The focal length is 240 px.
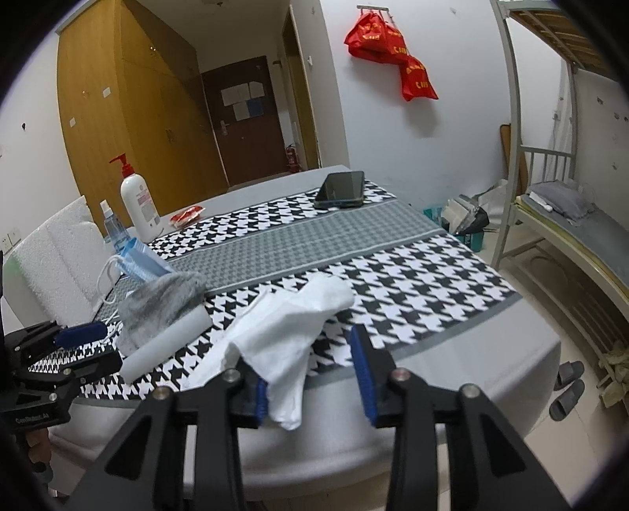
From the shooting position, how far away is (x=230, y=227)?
37.7cm

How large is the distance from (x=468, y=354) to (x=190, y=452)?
0.659ft

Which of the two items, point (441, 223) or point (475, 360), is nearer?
point (475, 360)

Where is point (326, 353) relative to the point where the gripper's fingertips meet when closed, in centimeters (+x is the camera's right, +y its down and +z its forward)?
(0.7, 2.5, 3.6)

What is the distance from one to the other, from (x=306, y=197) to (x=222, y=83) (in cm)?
379.4

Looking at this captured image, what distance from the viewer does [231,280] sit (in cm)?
25.7

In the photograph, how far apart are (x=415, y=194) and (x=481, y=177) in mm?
674

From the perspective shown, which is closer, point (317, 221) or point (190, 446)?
point (190, 446)

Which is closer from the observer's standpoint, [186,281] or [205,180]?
[186,281]

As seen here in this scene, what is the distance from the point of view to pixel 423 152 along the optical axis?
4.289ft

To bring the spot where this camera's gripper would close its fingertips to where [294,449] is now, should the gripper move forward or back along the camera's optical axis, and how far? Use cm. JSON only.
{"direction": "back", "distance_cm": 1.9}

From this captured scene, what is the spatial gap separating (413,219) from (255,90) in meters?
3.846

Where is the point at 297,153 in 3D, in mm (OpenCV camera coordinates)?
(-274, -1737, 3386)

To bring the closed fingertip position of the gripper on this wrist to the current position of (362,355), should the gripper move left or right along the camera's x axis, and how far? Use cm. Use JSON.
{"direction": "right", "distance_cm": 1.8}

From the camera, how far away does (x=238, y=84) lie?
2.758 meters

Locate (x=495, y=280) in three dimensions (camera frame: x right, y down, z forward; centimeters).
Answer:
(17.2, 1.2, 18.2)

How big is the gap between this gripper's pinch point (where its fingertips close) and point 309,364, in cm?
4.3

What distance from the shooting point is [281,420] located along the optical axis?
112 mm

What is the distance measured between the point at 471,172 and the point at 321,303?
1.898 m

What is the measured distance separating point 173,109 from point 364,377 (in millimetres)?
2627

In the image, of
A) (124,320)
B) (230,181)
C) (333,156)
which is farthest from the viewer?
(230,181)

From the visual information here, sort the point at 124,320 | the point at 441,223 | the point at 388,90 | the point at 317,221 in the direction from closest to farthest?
the point at 124,320 < the point at 317,221 < the point at 388,90 < the point at 441,223

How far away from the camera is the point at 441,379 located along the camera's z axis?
0.128 meters

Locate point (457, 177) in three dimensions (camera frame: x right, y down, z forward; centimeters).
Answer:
(103.8, -65.7, 144.1)

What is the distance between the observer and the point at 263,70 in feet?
8.873

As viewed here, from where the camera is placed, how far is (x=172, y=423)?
5.4 centimetres

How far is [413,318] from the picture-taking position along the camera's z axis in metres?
0.174
